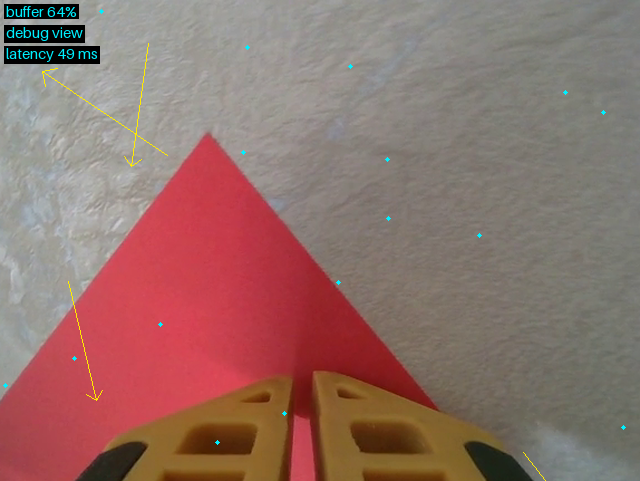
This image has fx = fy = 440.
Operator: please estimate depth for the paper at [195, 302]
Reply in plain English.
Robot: Its depth is about 100 mm.
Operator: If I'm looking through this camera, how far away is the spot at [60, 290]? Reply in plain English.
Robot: Around 118 mm.
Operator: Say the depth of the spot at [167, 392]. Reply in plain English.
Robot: The depth is 113 mm.
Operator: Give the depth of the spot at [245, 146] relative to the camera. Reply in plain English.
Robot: Maybe 83 mm.
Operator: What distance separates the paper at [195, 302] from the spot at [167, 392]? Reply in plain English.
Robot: About 31 mm.
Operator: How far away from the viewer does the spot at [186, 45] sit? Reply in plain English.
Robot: Close to 81 mm.
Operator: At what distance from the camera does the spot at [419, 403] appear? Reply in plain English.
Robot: It's about 85 mm away.
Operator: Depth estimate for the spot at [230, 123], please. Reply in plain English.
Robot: 83 mm or so.
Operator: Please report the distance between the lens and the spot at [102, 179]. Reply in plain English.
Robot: Somewhere near 100 mm.
